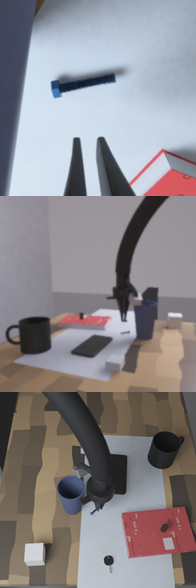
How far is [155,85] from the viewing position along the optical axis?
0.137 m

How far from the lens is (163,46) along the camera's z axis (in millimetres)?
126

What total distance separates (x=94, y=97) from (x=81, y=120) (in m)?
0.018

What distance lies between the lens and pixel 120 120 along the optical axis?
148 mm

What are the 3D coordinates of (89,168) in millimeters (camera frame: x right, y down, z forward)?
(-6, 51, 167)

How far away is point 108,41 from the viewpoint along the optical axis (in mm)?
121

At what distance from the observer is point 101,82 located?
0.407 ft

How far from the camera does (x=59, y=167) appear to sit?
0.164 metres

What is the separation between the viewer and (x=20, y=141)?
14.9 cm

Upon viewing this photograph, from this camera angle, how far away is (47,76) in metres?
0.127

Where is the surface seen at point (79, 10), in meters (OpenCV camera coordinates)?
(-0.009, -0.041, 0.112)

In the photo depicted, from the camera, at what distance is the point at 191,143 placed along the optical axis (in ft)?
0.535

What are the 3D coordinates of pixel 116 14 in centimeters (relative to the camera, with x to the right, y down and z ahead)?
(0.8, -3.9, 11.5)
